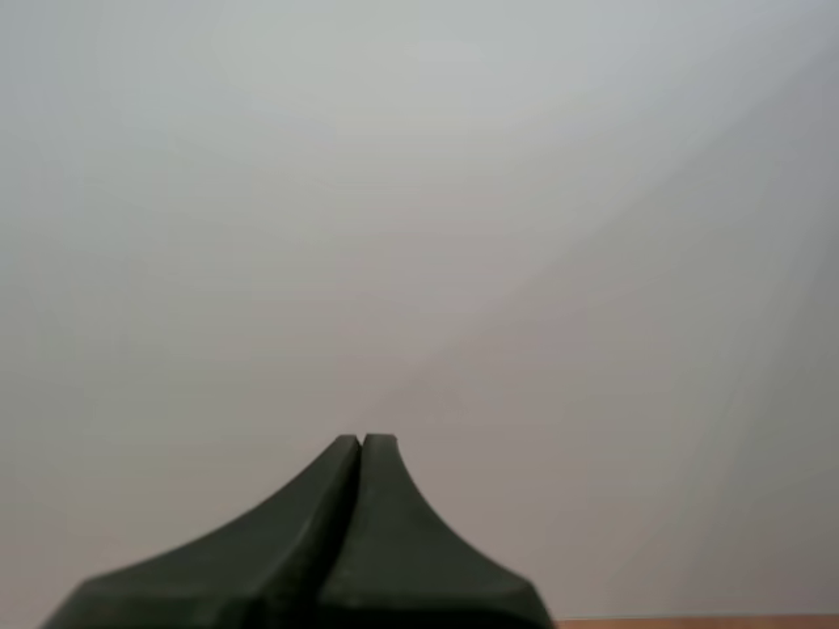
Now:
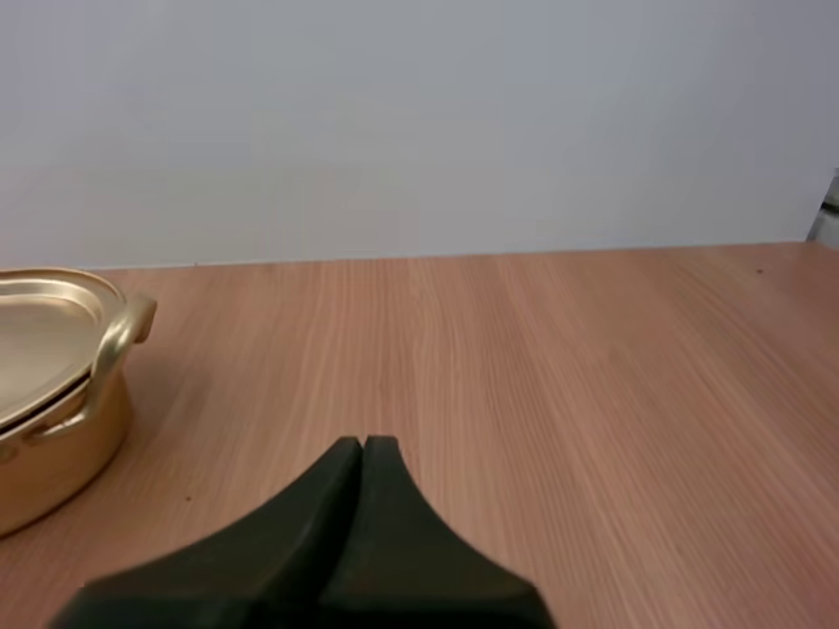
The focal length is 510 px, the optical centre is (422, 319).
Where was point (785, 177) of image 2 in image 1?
[814, 550]
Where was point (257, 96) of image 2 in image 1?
hidden
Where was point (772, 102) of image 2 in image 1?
[785, 493]
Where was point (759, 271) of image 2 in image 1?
out of view
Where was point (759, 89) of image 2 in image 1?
[771, 484]
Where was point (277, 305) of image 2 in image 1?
out of view
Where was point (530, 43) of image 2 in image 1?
[580, 453]
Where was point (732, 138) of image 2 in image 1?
[757, 518]
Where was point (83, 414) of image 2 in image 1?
out of view
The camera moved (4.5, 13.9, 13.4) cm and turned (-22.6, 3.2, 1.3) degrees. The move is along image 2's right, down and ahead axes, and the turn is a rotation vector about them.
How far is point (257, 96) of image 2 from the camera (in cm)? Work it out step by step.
In image 1: hidden, so can't triangulate
Depth by eye ~ 40.3 cm
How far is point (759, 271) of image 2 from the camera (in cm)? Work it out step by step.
In image 1: out of view, so can't triangulate
Depth by eye ~ 45.8 cm
